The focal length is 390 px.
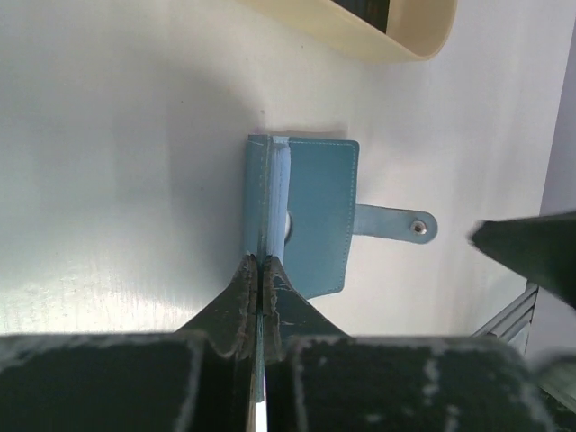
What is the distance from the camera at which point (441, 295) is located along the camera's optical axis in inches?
16.48

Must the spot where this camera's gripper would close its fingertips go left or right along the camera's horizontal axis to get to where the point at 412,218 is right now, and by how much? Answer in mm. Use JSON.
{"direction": "right", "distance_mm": 90}

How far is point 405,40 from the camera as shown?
0.817ft

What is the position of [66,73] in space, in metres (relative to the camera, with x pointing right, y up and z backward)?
(-0.082, 0.053, -0.138)

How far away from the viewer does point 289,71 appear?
0.213 meters

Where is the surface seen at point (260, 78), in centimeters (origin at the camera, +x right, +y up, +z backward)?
(-1.5, 7.1, -20.0)

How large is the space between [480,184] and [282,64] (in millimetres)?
312

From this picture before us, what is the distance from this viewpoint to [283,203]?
14.7 cm

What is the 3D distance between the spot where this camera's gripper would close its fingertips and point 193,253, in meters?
0.057

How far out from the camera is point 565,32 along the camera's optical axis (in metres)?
0.536

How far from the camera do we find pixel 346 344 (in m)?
0.034

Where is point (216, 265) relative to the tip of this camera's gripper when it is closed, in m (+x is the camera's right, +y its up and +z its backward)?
(-0.028, -0.008, -0.054)

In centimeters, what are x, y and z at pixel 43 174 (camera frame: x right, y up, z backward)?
(-9.1, 1.6, -13.9)

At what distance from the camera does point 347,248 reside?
0.866ft

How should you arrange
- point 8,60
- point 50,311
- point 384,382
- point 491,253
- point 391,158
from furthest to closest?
point 391,158
point 491,253
point 50,311
point 8,60
point 384,382

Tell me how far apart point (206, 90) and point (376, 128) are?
0.142 metres

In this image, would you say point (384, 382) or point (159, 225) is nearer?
point (384, 382)

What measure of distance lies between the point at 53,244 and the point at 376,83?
22.1 centimetres

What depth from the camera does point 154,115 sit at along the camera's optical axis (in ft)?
0.539

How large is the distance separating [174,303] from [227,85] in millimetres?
111

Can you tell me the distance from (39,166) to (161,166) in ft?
0.161

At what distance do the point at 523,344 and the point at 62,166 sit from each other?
2.636ft

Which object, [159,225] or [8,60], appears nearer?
[8,60]

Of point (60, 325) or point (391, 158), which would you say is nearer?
point (60, 325)

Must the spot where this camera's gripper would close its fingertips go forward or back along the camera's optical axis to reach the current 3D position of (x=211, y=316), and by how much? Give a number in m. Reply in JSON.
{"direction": "back", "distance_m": 0.062}

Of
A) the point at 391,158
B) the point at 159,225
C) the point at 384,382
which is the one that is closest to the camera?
the point at 384,382

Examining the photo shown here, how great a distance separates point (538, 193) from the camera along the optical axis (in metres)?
0.596
